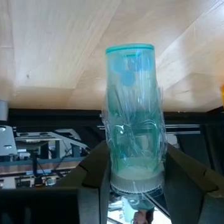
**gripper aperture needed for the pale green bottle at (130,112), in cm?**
2.6

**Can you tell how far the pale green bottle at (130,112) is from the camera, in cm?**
8.6

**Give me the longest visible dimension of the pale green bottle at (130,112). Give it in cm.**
6.2

